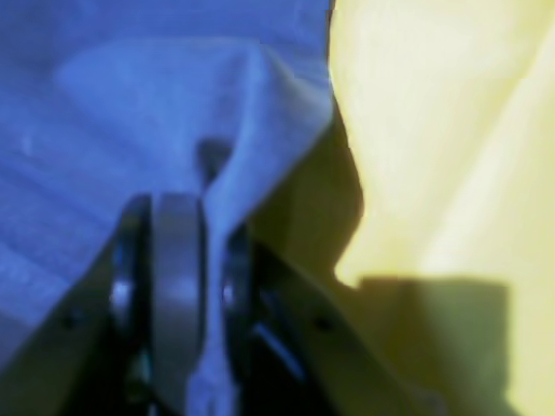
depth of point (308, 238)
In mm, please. Approximately 175 mm
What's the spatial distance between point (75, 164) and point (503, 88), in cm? Approximately 12.7 cm
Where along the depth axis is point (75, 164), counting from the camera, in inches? Approximately 6.2 in
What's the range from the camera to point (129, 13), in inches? Approximately 6.8 in
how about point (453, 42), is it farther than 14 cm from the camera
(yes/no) Yes
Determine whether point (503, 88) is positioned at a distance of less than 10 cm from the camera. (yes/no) No
